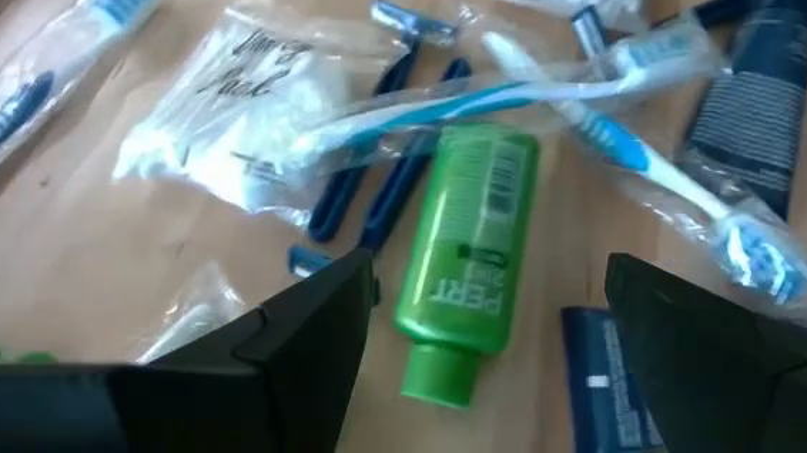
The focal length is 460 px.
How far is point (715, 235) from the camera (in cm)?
16.2
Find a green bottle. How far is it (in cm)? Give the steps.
Pixel: (468, 261)
Opposite edges: (439, 404), (486, 123)
Span in the image = √((486 - 439)² + (404 - 123)²) = 285 px
True span ≈ 9.5 cm
Distance = focal length × true span / span in the image = 460 × 9.5 / 285 = 15.3 cm
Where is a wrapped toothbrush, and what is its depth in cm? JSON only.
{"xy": [616, 140], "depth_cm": 18.2}
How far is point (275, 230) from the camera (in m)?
0.181
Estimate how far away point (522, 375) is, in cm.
15.6
